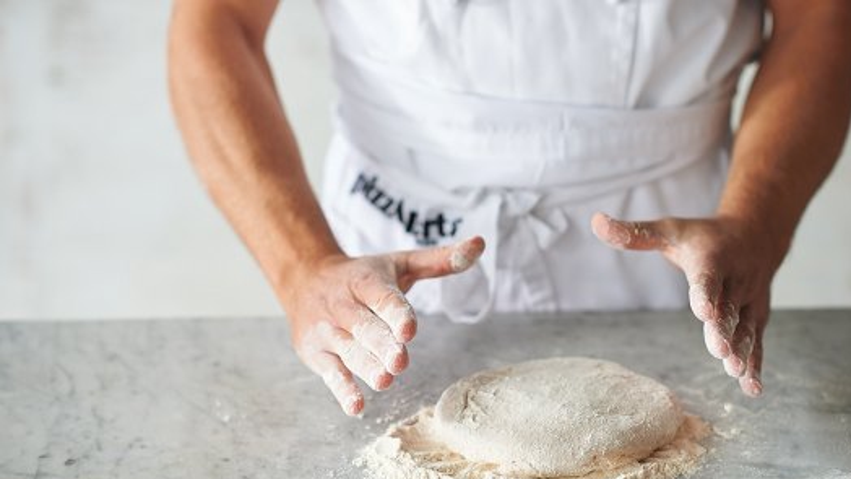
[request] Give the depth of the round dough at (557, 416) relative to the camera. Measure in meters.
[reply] 1.498
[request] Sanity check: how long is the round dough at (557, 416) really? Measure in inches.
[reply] 7.9
